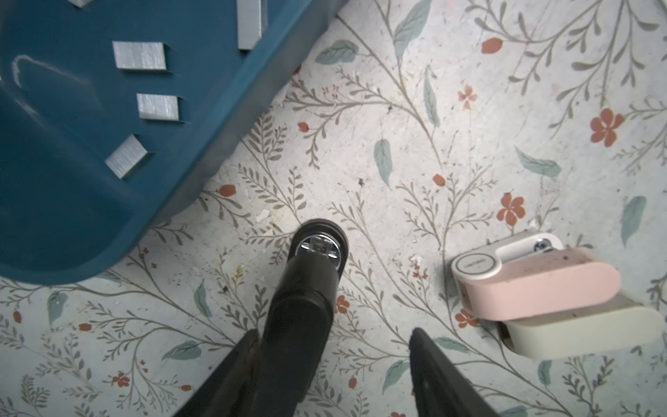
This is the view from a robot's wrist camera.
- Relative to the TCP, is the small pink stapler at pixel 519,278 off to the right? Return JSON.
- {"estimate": true}
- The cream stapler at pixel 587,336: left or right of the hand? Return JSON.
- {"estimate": "right"}
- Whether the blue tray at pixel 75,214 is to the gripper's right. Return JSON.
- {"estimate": false}
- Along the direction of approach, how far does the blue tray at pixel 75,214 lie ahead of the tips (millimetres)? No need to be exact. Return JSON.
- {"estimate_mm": 45}
